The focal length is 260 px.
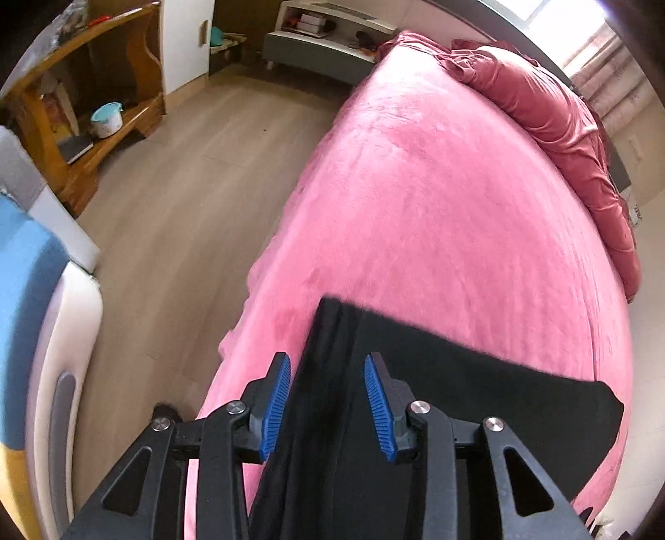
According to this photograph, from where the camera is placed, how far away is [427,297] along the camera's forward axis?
16.7 centimetres

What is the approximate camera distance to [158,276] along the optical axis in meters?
0.525

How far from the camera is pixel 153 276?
52.0 centimetres

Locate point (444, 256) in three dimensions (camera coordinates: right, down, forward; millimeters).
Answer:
(90, -25, 182)

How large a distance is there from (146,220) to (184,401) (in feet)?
1.572

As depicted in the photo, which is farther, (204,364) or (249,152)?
(249,152)

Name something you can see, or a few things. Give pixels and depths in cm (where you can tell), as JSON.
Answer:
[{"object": "low white cabinet", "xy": [324, 42]}, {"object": "pants", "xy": [457, 394], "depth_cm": 14.2}, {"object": "bed", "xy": [415, 207], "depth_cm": 19.4}]

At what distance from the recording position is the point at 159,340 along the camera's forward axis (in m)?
0.484

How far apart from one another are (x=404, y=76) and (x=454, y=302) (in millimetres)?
423

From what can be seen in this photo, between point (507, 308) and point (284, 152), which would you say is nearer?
point (507, 308)

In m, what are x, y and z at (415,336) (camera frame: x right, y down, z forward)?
(0.054, 0.029, 0.148)

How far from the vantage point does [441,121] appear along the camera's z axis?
0.272 m

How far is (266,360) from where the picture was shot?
136mm

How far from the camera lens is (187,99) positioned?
737mm

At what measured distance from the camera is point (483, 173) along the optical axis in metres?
0.249

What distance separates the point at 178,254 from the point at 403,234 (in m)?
0.571

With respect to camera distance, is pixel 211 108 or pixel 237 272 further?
pixel 211 108

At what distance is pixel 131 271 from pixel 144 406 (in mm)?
329
